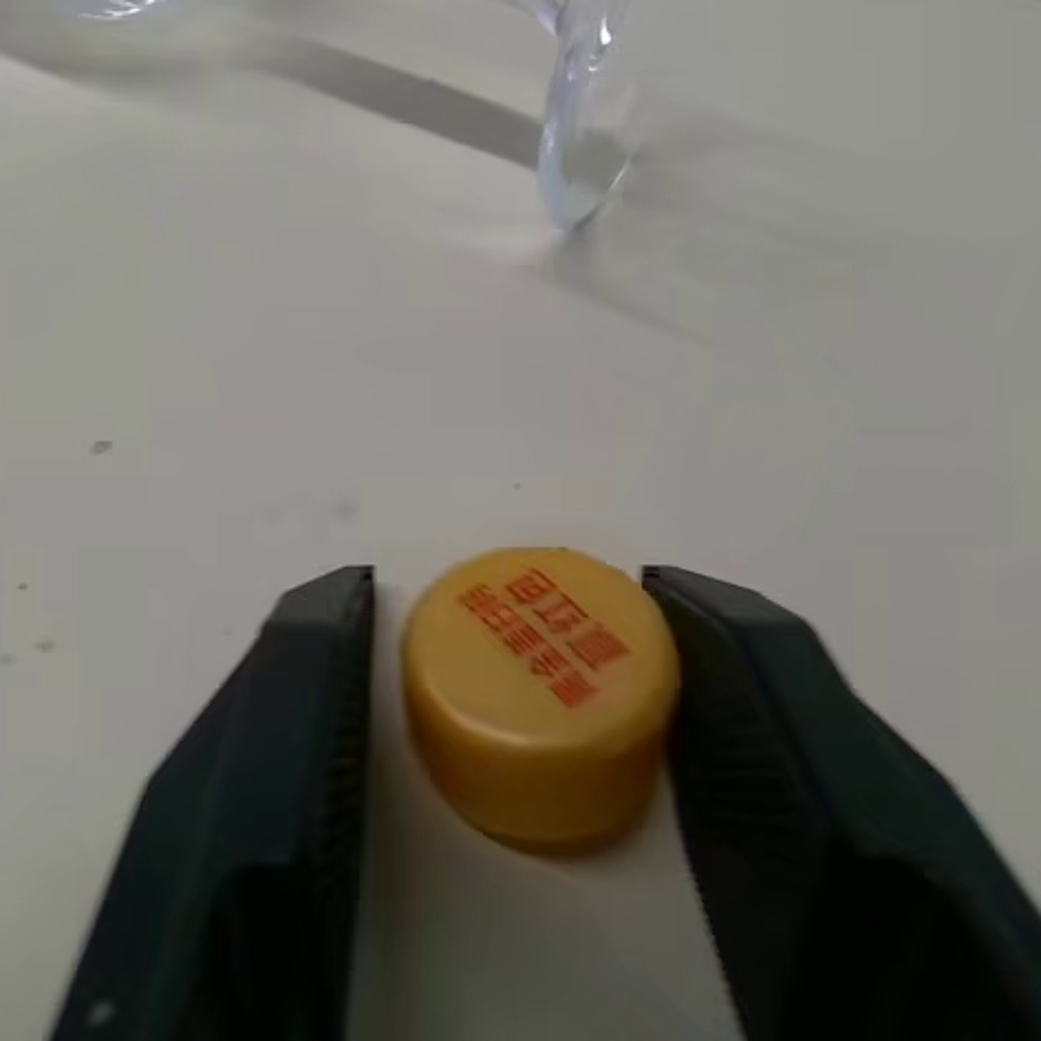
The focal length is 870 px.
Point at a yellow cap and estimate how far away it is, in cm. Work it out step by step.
Pixel: (539, 689)
Endpoints: (540, 548), (540, 854)
Size in the image = 854 − 548 = 306 px
Actual size ≈ 3.3 cm
Depth = focal length × actual size ÷ size in the image = 870 × 3.3 ÷ 306 = 9.4 cm
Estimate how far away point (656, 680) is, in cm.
8.2
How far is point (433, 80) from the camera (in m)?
0.186
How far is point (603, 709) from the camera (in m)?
0.085
